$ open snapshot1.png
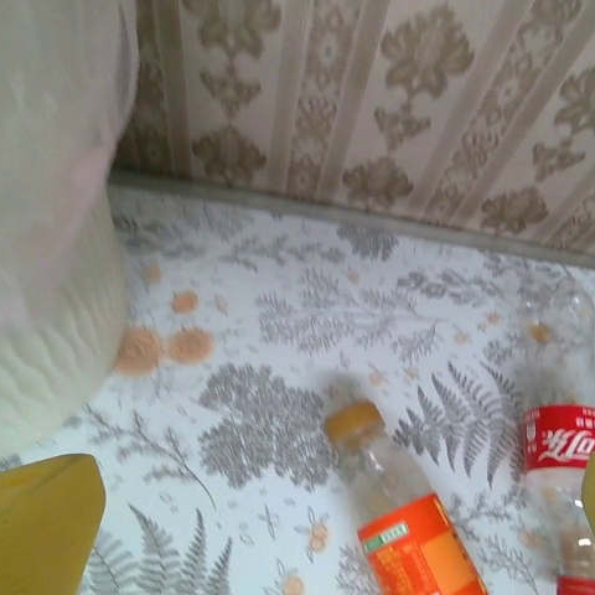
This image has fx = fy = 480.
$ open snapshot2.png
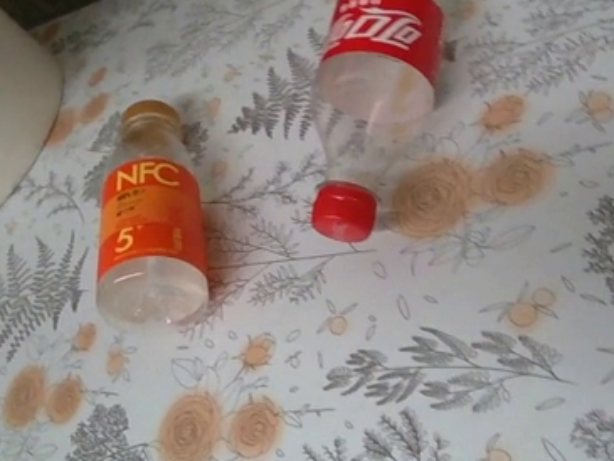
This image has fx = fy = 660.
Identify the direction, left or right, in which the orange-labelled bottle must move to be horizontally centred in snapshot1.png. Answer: Left
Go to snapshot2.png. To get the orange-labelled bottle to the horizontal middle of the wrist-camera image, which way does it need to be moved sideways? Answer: Right
